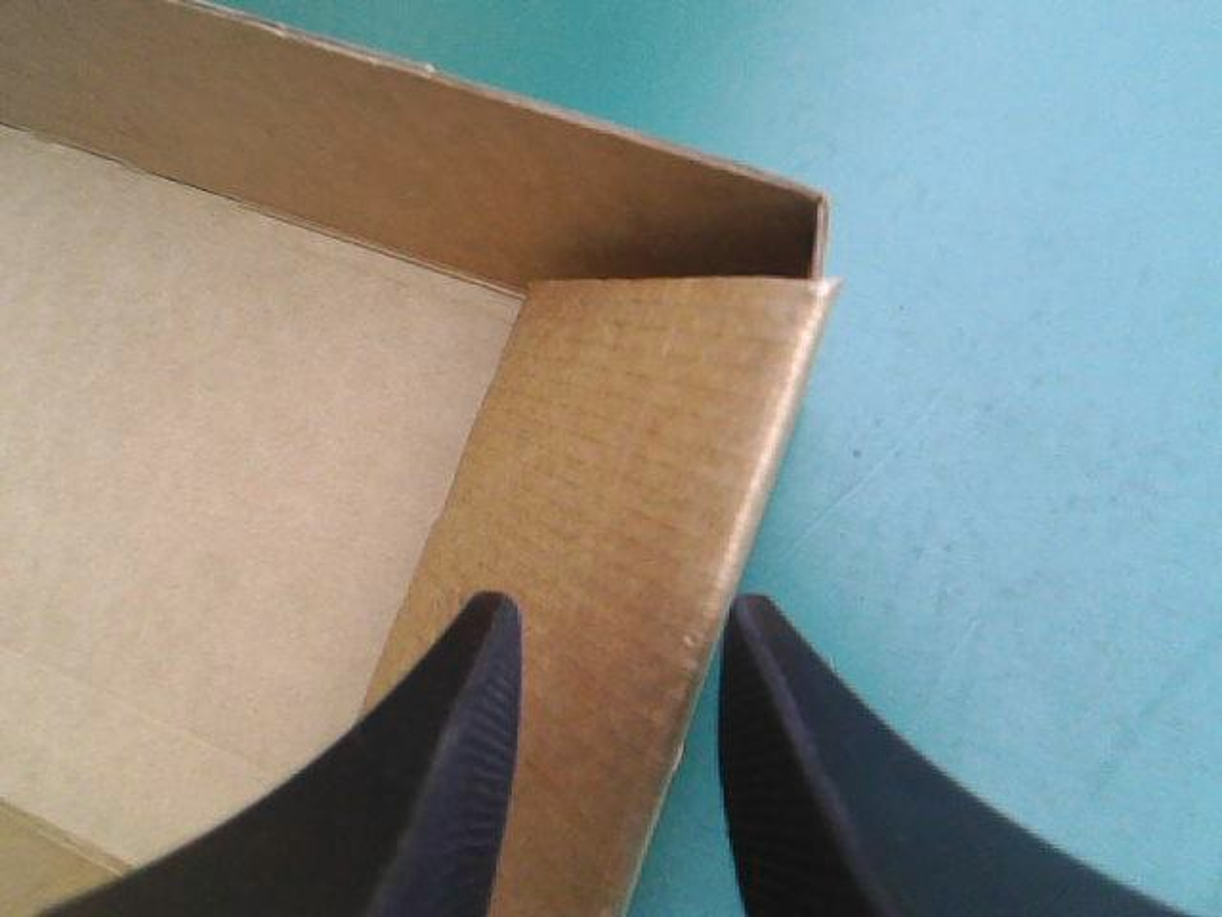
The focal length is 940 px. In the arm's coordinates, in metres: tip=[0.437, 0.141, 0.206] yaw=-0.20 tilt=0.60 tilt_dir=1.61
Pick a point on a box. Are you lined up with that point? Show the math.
Box: at (371, 329)
Where the gripper would land if it went straight down: (636, 657)
Offset right in the picture ≈ -0.088 m
Offset up in the picture ≈ 0.083 m
Picture right, in the arm's axes = (cos(yaw), sin(yaw)) = (cos(-0.20), sin(-0.20)) = (0.980, -0.199)
Picture up, in the arm's axes = (-sin(yaw), cos(yaw)) = (0.199, 0.980)
Move = offset right × picture right + offset up × picture up = -0.088 × (0.980, -0.199) + 0.083 × (0.199, 0.980) = (-0.070, 0.099) m
Target = tip + move = (0.437, 0.141) + (-0.070, 0.099) = (0.367, 0.240) m
Length of the move = √((-0.070)² + 0.099²) = 0.121 m
Lined up (within 0.02 m)? 0.121 ≥ 0.02, so no
